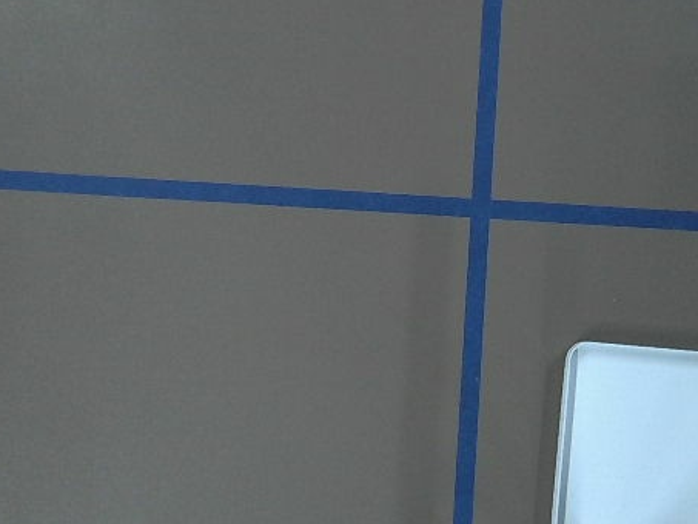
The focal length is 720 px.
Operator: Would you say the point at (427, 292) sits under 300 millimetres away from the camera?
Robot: No.
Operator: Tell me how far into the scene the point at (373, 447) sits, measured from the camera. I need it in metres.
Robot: 0.369 metres.
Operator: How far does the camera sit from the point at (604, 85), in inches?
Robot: 14.4 inches.
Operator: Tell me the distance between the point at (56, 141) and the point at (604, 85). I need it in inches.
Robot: 11.3 inches.
